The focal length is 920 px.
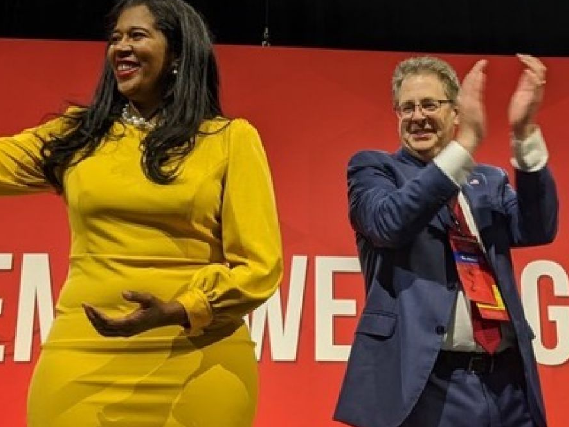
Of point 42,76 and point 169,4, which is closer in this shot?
point 169,4

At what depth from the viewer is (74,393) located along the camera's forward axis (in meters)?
1.40

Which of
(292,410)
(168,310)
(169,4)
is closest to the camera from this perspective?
(168,310)

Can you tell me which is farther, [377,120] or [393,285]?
[377,120]

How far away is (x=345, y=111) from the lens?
485 centimetres

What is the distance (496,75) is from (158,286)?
3828 millimetres

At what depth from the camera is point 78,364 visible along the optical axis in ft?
4.64

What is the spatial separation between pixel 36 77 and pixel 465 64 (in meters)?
2.27

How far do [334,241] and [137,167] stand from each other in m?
3.22

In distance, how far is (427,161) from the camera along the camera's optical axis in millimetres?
1964

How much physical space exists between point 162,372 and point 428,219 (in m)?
0.60

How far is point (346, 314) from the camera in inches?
180

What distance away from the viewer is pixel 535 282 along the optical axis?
4.66 m

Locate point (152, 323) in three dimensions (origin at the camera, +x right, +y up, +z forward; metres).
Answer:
(-0.19, -0.16, 1.32)

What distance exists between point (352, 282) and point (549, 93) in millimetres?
1490

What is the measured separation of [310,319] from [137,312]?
10.8 feet

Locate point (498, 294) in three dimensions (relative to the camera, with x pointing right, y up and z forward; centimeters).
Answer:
(42, -16, 179)

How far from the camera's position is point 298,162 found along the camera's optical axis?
4762 millimetres

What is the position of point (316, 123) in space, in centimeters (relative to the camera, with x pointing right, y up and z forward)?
(17, 47, 482)

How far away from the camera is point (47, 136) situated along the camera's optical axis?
5.35 ft

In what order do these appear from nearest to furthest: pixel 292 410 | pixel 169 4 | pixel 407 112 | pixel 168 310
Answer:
1. pixel 168 310
2. pixel 169 4
3. pixel 407 112
4. pixel 292 410

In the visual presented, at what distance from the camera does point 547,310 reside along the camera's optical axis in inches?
183

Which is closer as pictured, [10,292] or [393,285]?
[393,285]
